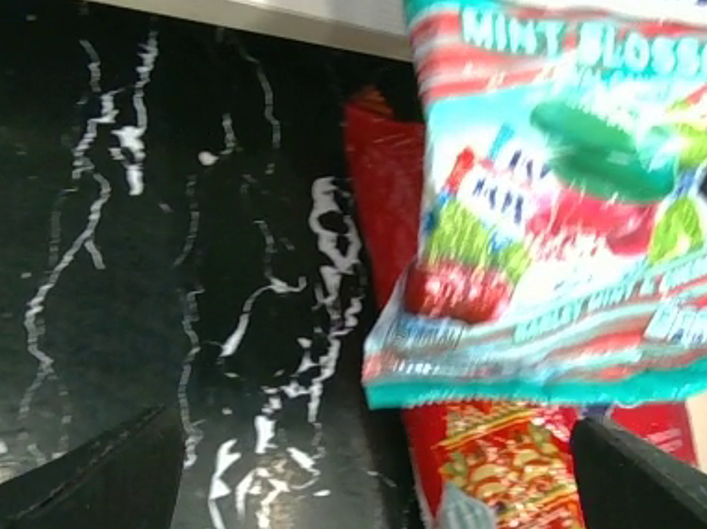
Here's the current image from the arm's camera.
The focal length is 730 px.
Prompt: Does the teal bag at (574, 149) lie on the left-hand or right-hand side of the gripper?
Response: Going by the photo, right.

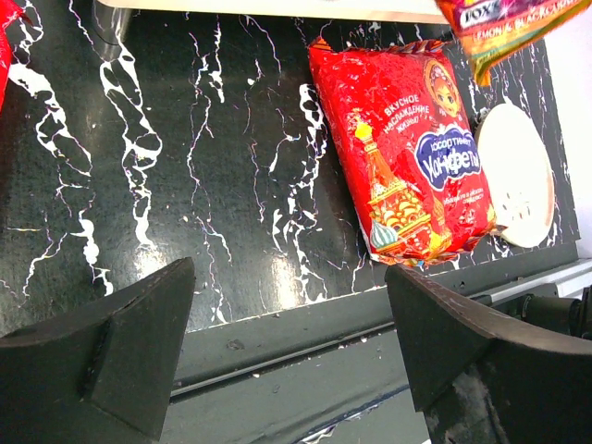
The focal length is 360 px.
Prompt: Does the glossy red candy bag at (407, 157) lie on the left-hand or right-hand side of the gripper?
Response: Going by the photo, right.

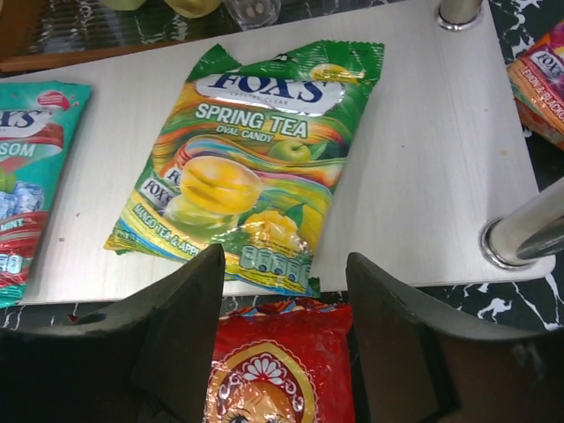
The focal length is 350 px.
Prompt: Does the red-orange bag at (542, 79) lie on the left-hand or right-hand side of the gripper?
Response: Going by the photo, right.

